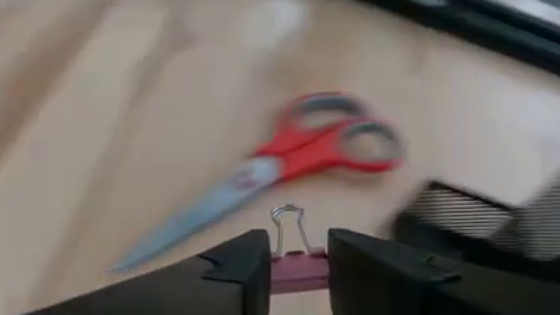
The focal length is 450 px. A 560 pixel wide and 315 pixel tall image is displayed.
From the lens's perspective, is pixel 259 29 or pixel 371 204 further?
pixel 259 29

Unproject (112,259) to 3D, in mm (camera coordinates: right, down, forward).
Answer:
(-72, 44, 187)

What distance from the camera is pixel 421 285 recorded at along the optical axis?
0.059 meters

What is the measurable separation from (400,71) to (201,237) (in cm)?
23.3

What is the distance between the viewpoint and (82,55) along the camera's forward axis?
26.0cm

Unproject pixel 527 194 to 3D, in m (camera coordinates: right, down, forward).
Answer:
(0.170, 0.026, 0.319)

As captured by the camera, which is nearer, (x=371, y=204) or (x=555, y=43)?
(x=371, y=204)

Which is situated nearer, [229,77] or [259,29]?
[229,77]

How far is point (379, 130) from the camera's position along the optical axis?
0.287 m

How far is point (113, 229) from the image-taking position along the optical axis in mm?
197

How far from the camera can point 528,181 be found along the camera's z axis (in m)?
0.329

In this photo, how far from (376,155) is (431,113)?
0.300 ft

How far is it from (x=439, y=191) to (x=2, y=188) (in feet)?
0.685

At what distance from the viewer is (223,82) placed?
28.6cm

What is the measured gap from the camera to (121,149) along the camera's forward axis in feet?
0.740

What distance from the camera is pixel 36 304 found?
6.51 inches

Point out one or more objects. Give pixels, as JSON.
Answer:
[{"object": "small binder clip", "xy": [291, 254]}]

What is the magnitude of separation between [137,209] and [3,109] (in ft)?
0.283
